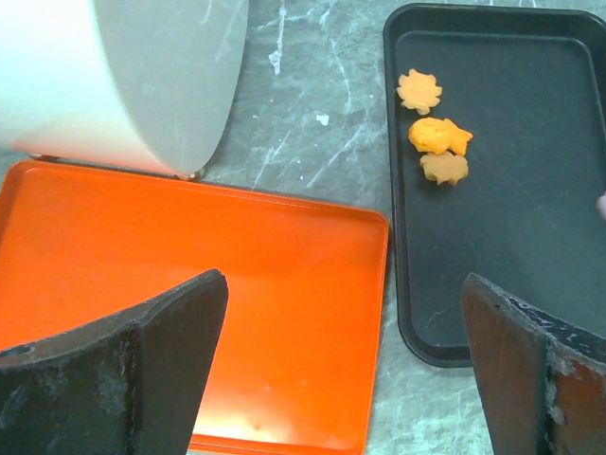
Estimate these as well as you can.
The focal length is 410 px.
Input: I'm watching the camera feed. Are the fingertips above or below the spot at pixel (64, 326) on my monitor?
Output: above
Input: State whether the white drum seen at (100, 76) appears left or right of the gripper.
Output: left
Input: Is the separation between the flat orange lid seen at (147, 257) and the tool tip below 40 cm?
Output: yes
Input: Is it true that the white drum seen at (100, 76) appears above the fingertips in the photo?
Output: yes
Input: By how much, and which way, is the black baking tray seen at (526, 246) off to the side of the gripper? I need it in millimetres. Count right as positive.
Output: +158
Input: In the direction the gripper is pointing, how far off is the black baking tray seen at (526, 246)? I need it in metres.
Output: 0.144
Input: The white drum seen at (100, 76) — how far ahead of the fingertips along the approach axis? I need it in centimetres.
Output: 8.0
